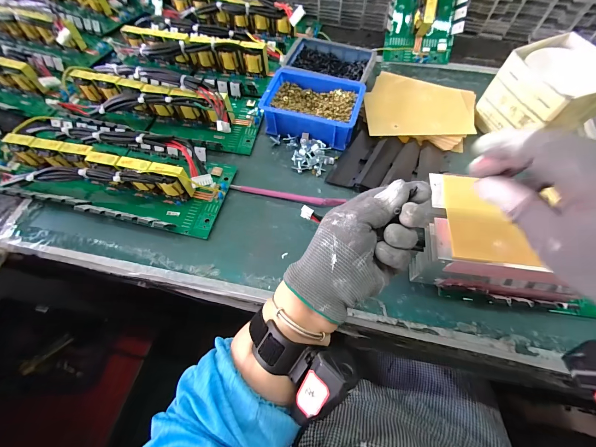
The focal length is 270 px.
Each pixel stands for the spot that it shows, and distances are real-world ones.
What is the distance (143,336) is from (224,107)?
2.258 feet

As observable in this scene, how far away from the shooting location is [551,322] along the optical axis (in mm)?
305

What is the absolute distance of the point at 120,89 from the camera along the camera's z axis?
17.45 inches

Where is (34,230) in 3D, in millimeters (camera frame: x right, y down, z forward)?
(-372, 10, 386)

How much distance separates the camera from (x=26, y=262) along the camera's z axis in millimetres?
401

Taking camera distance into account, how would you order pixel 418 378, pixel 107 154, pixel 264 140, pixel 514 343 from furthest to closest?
pixel 418 378, pixel 264 140, pixel 107 154, pixel 514 343

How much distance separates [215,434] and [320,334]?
117mm

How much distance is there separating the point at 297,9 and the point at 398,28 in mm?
194

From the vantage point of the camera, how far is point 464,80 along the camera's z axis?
1.661ft

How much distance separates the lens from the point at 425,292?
331 millimetres

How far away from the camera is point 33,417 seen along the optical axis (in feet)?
2.111

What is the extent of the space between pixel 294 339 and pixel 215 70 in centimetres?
51.0

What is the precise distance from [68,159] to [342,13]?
56.9cm

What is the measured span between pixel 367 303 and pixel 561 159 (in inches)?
8.93

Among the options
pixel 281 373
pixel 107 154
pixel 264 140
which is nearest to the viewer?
pixel 281 373

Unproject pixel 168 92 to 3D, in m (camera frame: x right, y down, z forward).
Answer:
(-0.204, -0.207, 0.431)

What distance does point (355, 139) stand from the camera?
43.2cm

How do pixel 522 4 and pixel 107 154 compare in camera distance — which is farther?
pixel 522 4

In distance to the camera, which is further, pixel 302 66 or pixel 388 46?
pixel 388 46

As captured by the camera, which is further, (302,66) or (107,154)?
(302,66)

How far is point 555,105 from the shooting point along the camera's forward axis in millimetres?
334

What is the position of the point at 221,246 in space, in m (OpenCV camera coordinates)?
(-0.102, 0.031, 0.365)

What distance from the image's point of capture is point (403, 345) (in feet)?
1.053
